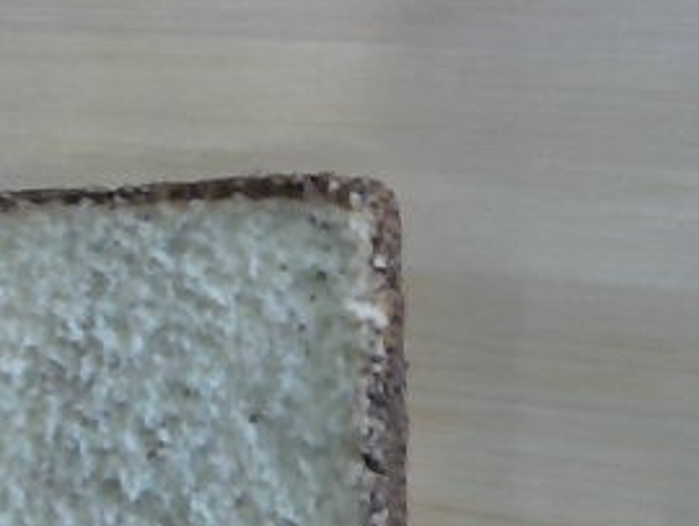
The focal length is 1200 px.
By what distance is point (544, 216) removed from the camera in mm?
201

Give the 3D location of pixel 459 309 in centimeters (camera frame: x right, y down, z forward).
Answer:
(1.8, 0.8, 20.4)

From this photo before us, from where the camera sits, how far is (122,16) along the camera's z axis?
219 mm

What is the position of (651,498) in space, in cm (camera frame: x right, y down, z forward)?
(4.7, 3.7, 19.8)

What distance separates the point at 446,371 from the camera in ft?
0.67

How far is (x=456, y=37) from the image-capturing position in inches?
8.07

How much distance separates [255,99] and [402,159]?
2.9cm

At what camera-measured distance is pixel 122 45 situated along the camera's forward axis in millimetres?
219

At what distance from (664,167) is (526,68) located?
28mm

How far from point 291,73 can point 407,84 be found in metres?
0.02

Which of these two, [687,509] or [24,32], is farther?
[24,32]

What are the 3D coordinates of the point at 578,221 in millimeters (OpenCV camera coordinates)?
(38, -7, 200)

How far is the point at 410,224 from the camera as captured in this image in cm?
20.6

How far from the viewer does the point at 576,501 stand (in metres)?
0.20

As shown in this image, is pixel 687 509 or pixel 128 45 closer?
pixel 687 509

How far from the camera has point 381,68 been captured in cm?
20.8

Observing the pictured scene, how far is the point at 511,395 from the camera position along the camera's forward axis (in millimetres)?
202

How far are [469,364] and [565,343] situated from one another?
16 mm

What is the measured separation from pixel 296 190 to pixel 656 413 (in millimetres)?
68
